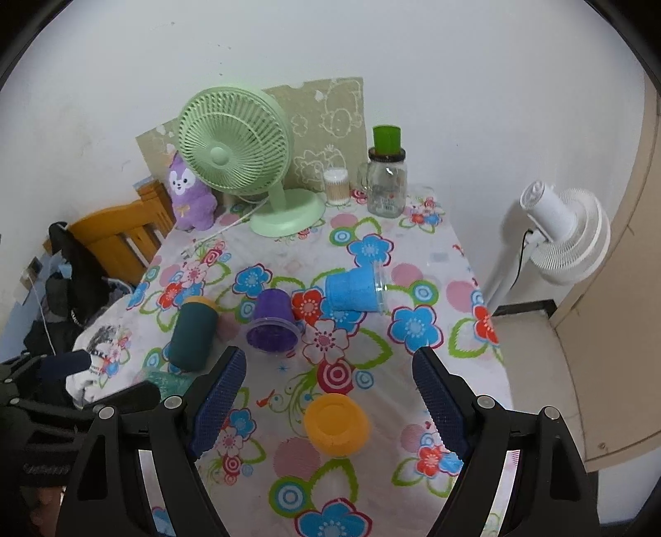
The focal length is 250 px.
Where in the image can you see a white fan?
[566, 231]

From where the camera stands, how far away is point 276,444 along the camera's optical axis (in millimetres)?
262

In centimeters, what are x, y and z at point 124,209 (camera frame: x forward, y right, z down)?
(58.4, -63.8, -23.0)

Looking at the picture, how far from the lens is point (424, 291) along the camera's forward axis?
384 mm

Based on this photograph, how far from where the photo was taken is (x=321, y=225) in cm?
52.3

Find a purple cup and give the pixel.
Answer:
[273,326]

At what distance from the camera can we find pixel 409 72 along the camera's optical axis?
0.383 m

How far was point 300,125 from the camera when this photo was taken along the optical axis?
19.45 inches

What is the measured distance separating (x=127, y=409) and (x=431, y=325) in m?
0.358

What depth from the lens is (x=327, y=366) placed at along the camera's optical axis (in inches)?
12.85

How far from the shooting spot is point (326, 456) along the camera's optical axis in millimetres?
248

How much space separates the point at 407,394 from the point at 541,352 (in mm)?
1197

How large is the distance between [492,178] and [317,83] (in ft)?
1.686

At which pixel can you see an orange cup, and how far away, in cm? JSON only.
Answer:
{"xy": [337, 424], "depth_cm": 20.6}

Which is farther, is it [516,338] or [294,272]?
[516,338]

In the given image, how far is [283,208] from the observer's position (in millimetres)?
540

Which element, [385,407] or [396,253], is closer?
[385,407]

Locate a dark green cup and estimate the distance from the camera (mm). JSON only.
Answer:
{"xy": [193, 333], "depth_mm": 327}

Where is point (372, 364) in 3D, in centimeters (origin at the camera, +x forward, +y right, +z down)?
(32.0, 5.7, 10.7)

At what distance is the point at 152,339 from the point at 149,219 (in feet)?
1.443

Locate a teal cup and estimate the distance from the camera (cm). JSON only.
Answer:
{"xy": [167, 382], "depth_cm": 26.6}

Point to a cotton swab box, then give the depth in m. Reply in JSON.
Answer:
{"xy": [337, 186], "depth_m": 0.530}

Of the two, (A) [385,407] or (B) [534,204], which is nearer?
(A) [385,407]
